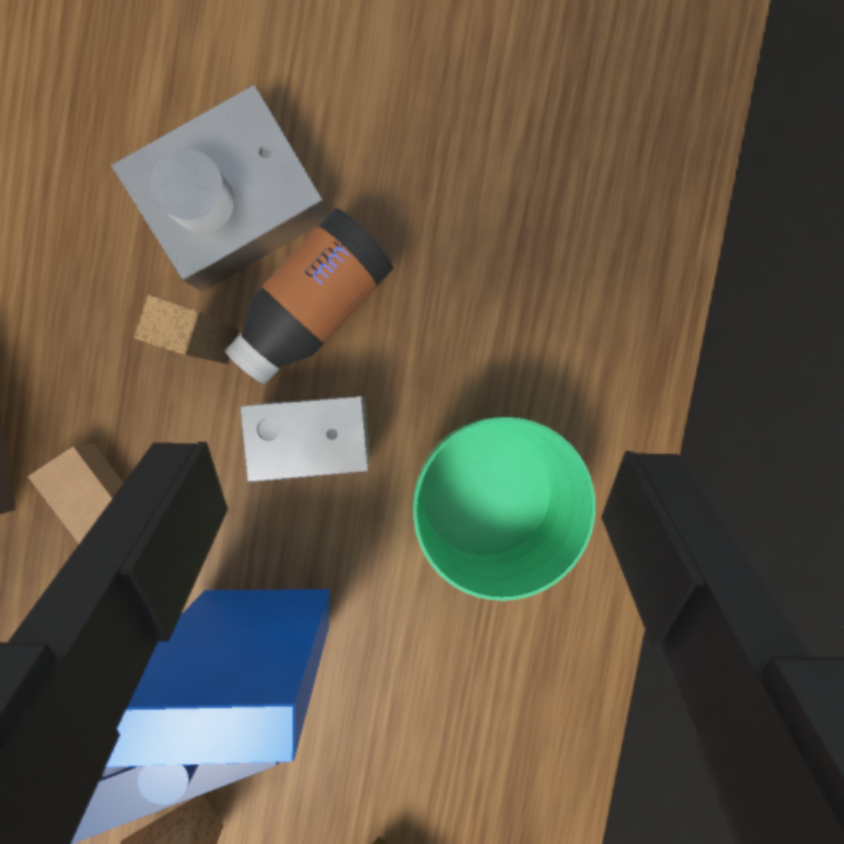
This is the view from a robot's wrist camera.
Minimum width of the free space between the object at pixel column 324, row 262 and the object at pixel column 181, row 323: 0.5 cm
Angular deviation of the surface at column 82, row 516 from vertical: 90 degrees
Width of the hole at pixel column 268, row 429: 1.3 cm
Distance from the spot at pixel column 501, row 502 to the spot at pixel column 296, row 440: 14.3 cm
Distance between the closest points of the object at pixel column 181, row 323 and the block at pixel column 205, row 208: 1.5 cm
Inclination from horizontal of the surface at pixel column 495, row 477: 0 degrees
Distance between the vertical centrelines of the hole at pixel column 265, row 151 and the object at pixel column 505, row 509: 24.8 cm
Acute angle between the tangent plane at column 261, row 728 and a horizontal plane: 0 degrees
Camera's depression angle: 85 degrees
